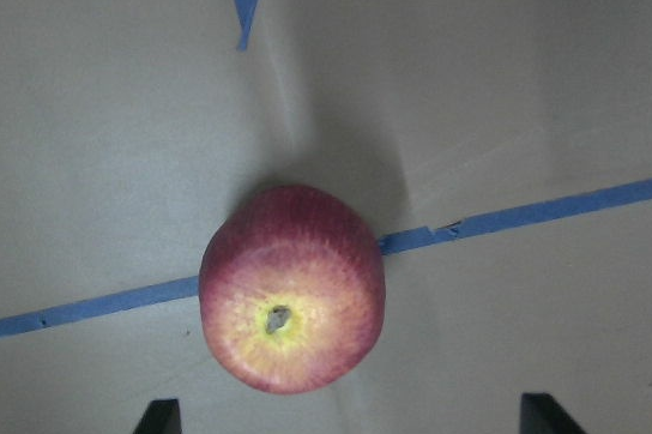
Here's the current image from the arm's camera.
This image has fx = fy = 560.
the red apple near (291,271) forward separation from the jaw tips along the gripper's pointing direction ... 35 millimeters.
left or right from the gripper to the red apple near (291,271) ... Left.
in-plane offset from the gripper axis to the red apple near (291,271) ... 17 millimeters to the left, 32 millimeters up.
